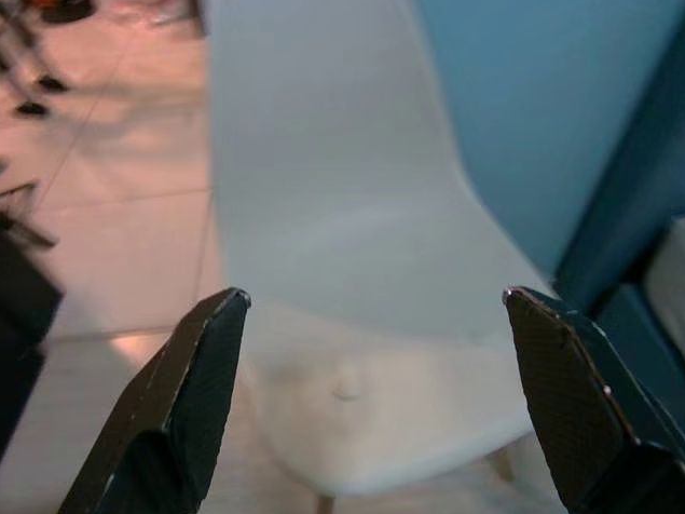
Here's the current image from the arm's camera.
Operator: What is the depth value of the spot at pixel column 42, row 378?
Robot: Roughly 102.7 cm
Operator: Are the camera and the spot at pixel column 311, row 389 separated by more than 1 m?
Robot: No
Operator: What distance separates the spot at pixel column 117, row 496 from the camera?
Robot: Roughly 6.3 cm
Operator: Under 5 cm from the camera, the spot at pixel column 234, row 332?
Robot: No
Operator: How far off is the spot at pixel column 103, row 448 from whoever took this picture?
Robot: Roughly 6.6 cm
